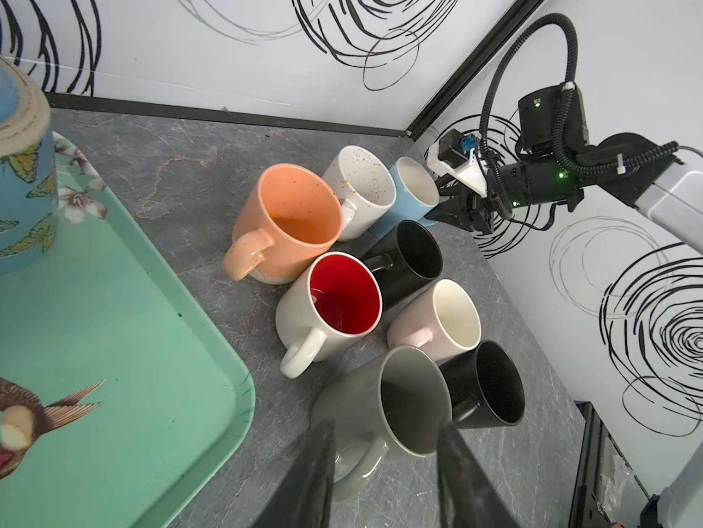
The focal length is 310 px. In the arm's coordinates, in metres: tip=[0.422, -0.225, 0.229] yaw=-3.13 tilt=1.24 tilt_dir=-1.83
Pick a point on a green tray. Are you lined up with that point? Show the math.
Green tray: at (91, 316)
Where the gripper would land if lowered vertically: (202, 490)
Offset right in the picture ≈ -0.111 m
Offset up in the picture ≈ 0.095 m
Picture right, in the arm's axes = (cos(yaw), sin(yaw)) = (cos(-3.13), sin(-3.13)) = (-1.000, -0.012)
Picture up, in the arm's axes = (-sin(yaw), cos(yaw)) = (0.012, -1.000)
Move = offset right * picture right + offset up * picture up = -0.111 * (-1.000, -0.012) + 0.095 * (0.012, -1.000) = (0.112, -0.094) m
Goal = tip + move = (0.422, -0.225) + (0.112, -0.094) = (0.534, -0.319) m
Length of the move = sqrt(0.112^2 + (-0.094)^2) = 0.146 m
Lined up (within 0.02 m)? 0.146 >= 0.02, so no
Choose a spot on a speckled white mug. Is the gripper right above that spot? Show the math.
Speckled white mug: at (360, 204)
Where the gripper would land if lowered vertically: (202, 490)
Offset right in the picture ≈ 0.067 m
Offset up in the picture ≈ 0.253 m
Picture right, in the arm's axes = (cos(yaw), sin(yaw)) = (cos(-3.13), sin(-3.13)) = (-1.000, -0.012)
Picture up, in the arm's axes = (-sin(yaw), cos(yaw)) = (0.012, -1.000)
Move = offset right * picture right + offset up * picture up = 0.067 * (-1.000, -0.012) + 0.253 * (0.012, -1.000) = (-0.064, -0.254) m
Goal = tip + move = (0.422, -0.225) + (-0.064, -0.254) = (0.358, -0.479) m
Length of the move = sqrt((-0.064)^2 + (-0.254)^2) = 0.262 m
Lined up (within 0.02 m)? 0.262 >= 0.02, so no
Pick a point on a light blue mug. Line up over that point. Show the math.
Light blue mug: at (412, 187)
Where the gripper would land if lowered vertically: (202, 490)
Offset right in the picture ≈ 0.155 m
Offset up in the picture ≈ 0.346 m
Picture right, in the arm's axes = (cos(yaw), sin(yaw)) = (cos(-3.13), sin(-3.13)) = (-1.000, -0.012)
Picture up, in the arm's axes = (-sin(yaw), cos(yaw)) = (0.012, -1.000)
Move = offset right * picture right + offset up * picture up = 0.155 * (-1.000, -0.012) + 0.346 * (0.012, -1.000) = (-0.151, -0.348) m
Goal = tip + move = (0.422, -0.225) + (-0.151, -0.348) = (0.271, -0.573) m
Length of the move = sqrt((-0.151)^2 + (-0.348)^2) = 0.379 m
Lined up already (within 0.02 m)? 0.379 >= 0.02, so no
